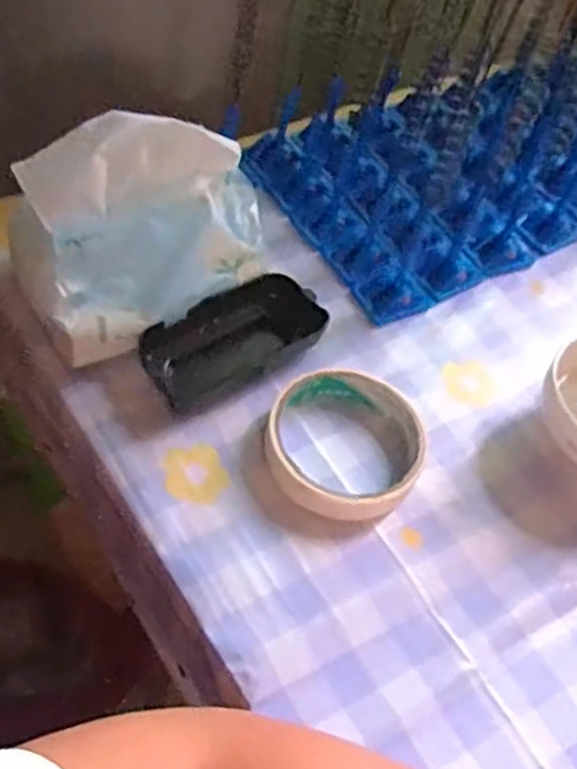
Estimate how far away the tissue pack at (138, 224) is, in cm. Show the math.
Edges: (15, 277), (240, 146)
Actual size ≈ 14.7 cm
Apparent size = √((240 − 15)² + (277 − 146)²) = 260 px
Focal length ≈ 770 px
Distance = focal length × actual size ÷ apparent size = 770 × 14.7 ÷ 260 = 43.5 cm
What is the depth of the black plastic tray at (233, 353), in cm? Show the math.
Edges: (152, 382), (315, 296)
Actual size ≈ 10.7 cm
Apparent size = √((315 − 152)² + (382 − 296)²) = 184 px
Distance = focal length × actual size ÷ apparent size = 770 × 10.7 ÷ 184 = 44.8 cm
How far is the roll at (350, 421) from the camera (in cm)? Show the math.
Edges: (262, 445), (427, 445)
Actual size ≈ 8.9 cm
Apparent size = 427 − 262 = 165 px
Distance = focal length × actual size ÷ apparent size = 770 × 8.9 ÷ 165 = 41.5 cm
